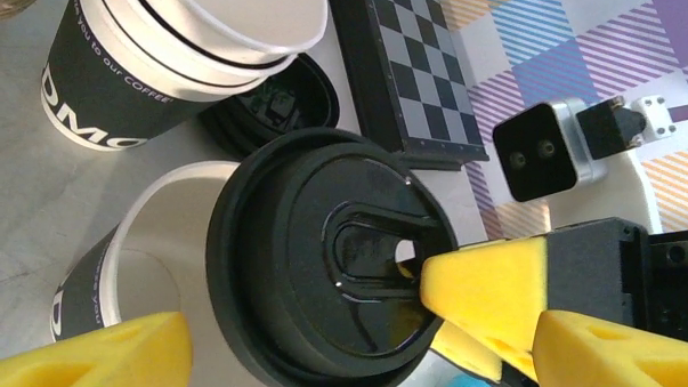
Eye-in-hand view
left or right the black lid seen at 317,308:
Left
